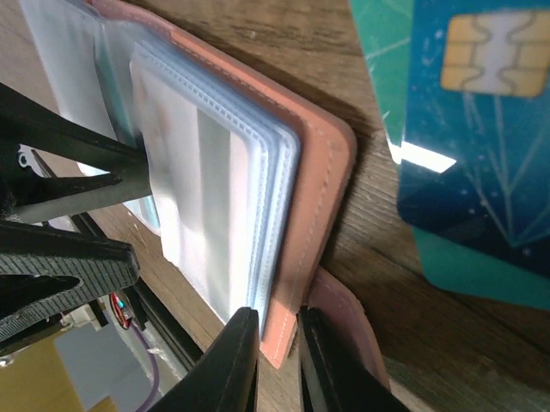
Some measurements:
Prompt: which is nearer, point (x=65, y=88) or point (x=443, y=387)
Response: point (x=443, y=387)

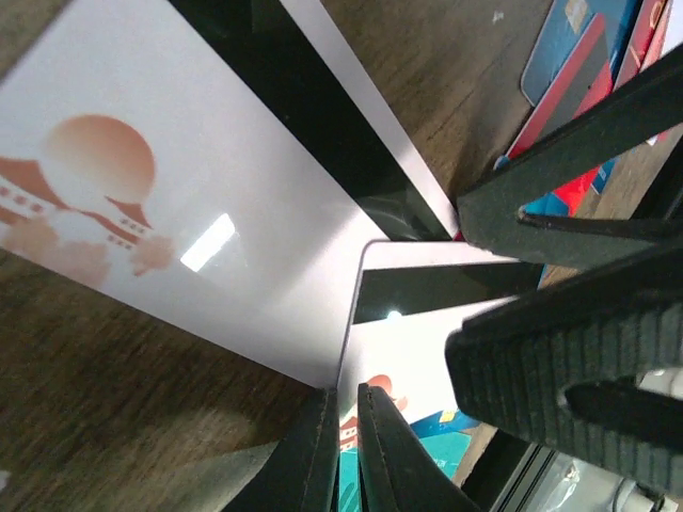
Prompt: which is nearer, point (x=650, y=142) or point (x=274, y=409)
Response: point (x=274, y=409)

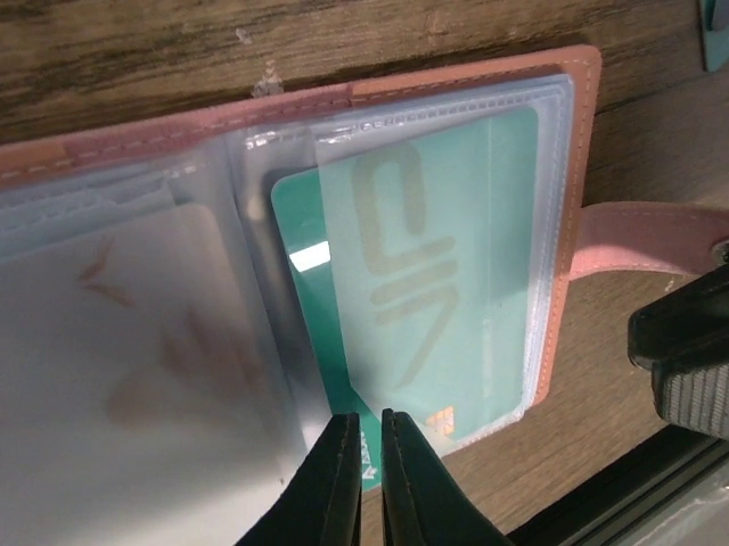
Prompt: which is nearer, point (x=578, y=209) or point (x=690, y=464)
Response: point (x=578, y=209)

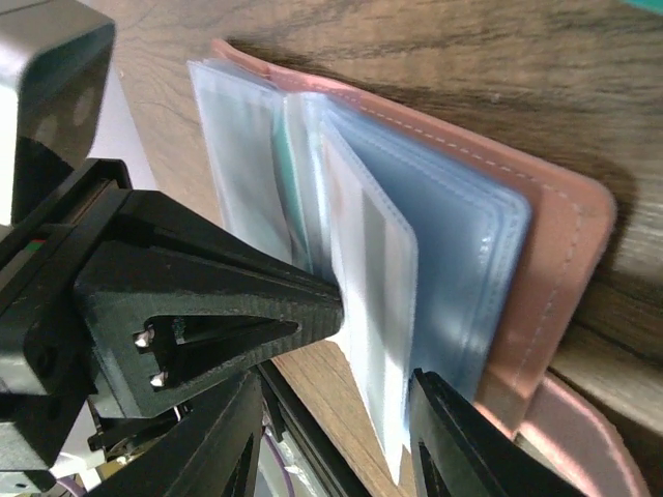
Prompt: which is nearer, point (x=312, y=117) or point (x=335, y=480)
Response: point (x=312, y=117)

